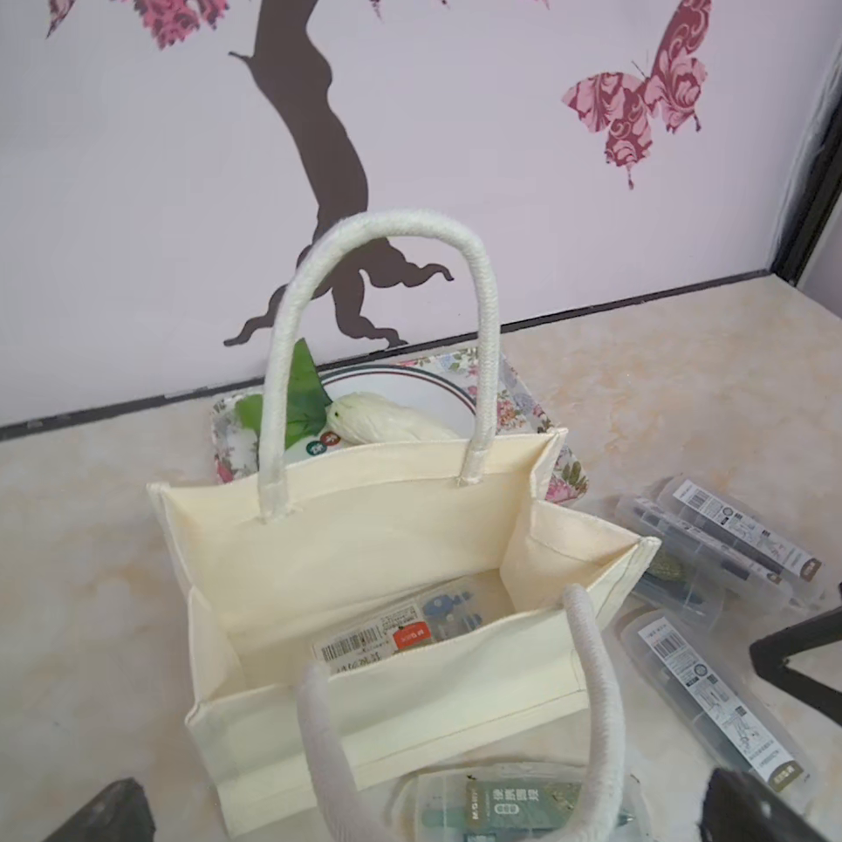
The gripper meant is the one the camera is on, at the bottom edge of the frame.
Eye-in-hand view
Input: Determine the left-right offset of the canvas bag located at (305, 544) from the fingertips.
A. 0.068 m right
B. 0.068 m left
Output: B
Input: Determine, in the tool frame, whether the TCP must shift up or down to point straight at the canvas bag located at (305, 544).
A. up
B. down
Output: B
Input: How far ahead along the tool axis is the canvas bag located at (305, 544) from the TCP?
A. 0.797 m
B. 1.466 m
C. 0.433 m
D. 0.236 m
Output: D
